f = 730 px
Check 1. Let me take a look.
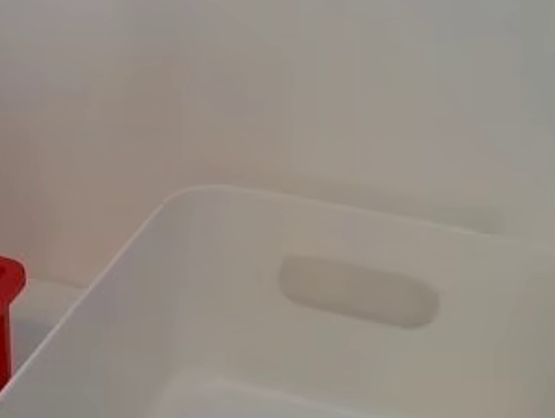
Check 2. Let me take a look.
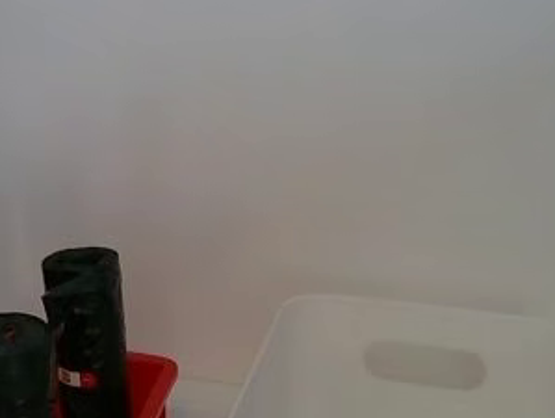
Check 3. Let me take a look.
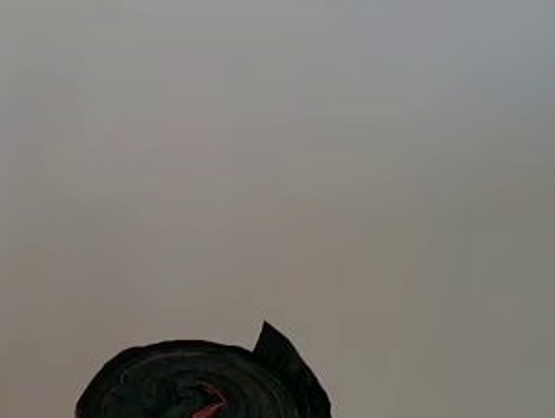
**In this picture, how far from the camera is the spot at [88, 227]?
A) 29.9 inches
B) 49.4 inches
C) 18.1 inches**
C

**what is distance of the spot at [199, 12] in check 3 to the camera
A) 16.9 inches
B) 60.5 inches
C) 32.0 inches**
A

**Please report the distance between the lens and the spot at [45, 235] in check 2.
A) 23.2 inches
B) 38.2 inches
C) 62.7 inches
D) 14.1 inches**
A

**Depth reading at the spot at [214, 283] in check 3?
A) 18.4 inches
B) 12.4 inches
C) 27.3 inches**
A

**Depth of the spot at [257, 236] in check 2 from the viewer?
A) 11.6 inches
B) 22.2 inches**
B

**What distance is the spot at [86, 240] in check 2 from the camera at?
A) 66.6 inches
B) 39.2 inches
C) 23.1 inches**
C

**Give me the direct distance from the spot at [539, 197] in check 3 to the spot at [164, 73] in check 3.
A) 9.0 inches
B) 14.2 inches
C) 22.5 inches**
A

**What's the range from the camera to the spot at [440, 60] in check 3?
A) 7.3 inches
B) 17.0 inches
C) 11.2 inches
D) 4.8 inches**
B

